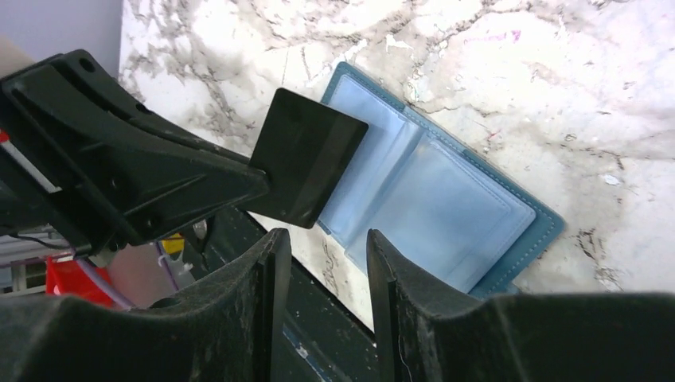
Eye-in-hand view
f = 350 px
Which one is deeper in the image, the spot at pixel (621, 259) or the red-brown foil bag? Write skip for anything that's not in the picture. skip
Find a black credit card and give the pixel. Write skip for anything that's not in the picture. (306, 167)
